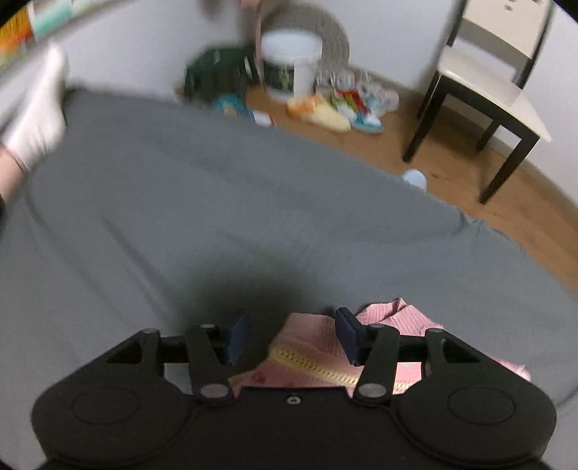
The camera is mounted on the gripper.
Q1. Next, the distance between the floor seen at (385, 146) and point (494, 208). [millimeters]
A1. 499 mm

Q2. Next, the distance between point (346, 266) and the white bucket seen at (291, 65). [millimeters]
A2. 958 mm

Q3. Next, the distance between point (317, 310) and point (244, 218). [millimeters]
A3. 88 mm

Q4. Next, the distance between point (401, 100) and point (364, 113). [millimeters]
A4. 326 mm

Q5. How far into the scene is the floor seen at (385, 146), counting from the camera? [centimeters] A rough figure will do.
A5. 91 cm

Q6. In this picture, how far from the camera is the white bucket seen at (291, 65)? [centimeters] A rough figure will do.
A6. 83 cm

